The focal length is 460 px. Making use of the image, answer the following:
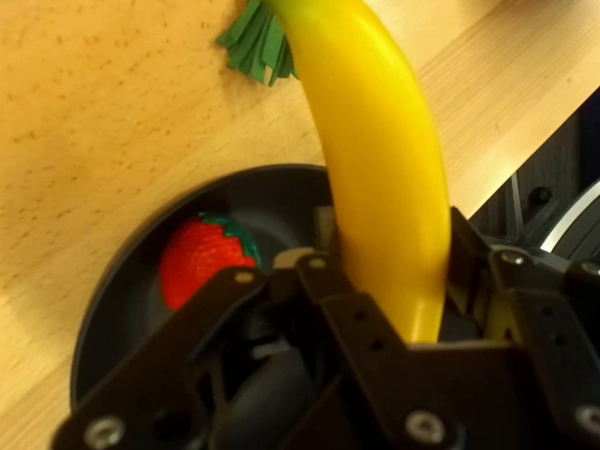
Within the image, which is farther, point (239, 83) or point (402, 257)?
point (239, 83)

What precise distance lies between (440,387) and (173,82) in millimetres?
193

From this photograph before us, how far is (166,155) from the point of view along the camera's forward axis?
22.9 cm

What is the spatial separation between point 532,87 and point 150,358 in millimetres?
350

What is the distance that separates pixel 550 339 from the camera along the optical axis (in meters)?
0.08

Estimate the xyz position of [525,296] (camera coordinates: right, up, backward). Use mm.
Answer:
(49, -16, -98)

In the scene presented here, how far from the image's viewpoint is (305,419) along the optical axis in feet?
0.25

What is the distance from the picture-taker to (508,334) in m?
0.10

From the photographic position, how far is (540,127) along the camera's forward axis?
355mm

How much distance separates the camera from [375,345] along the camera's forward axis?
86mm

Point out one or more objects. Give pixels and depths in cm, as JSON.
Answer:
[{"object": "banana", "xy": [378, 143], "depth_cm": 13.0}, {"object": "strawberry", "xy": [196, 259], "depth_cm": 20.9}]

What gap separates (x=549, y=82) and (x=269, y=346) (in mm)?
341

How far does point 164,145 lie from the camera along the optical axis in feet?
0.75

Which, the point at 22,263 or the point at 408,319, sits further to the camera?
the point at 22,263

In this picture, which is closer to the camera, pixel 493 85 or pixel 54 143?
pixel 54 143

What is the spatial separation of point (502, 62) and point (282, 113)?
17.9 cm

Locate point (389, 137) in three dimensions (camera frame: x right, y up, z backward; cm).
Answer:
(2.6, 2.5, -13.0)

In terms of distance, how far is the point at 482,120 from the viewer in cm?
32.3
